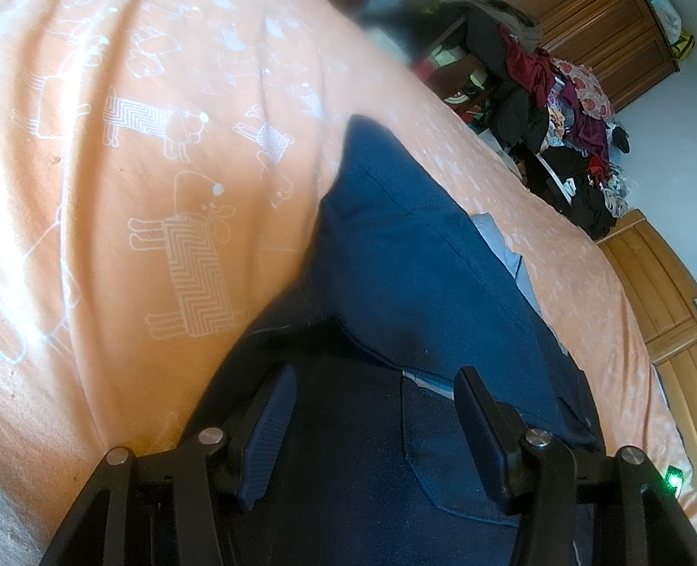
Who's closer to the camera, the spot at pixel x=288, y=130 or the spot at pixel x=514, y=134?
the spot at pixel x=288, y=130

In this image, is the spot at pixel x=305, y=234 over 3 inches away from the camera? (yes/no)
yes

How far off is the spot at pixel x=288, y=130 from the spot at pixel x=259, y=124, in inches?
1.2 inches

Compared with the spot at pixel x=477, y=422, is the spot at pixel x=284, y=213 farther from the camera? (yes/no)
yes

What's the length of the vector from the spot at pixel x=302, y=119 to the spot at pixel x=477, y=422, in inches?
9.6 inches

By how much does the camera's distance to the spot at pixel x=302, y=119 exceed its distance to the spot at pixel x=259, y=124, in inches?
1.9 inches

